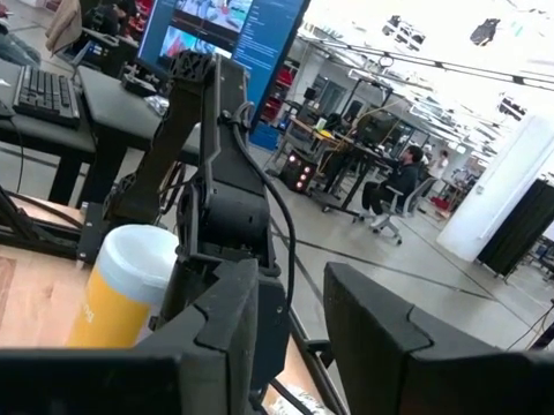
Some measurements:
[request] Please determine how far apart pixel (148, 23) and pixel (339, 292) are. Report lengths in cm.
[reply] 155.7 cm
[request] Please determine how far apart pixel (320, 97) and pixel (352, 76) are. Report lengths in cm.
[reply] 60.3 cm
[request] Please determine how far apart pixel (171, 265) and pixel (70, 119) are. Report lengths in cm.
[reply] 81.3 cm
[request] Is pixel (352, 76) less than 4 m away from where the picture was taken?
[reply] No
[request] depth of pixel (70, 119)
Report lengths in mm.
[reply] 983 mm
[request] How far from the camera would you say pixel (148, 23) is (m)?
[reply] 1.380 m
